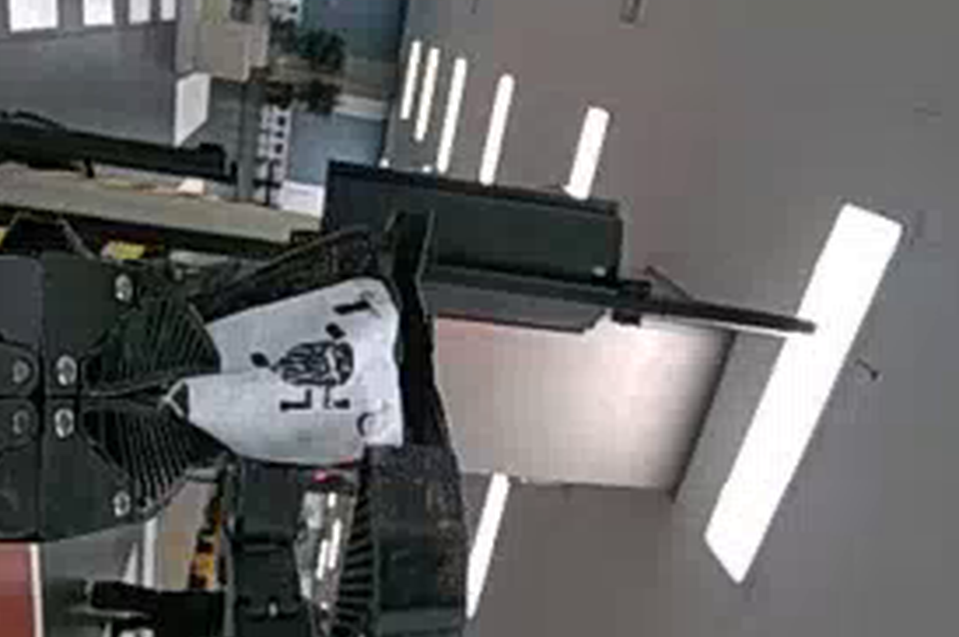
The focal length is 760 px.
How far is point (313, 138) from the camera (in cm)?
1145.2
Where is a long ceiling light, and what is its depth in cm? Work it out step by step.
Position in the image: (803, 390)
Opposite edges: (721, 564), (874, 214)
Apparent span = sqrt((874 - 721)**2 + (564 - 214)**2) = 382 px
True span ~ 123.7 cm
Depth = focal length * true span / apparent span = 760 * 123.7 / 382 = 246.1 cm
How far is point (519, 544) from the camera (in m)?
4.562
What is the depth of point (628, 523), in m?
3.358
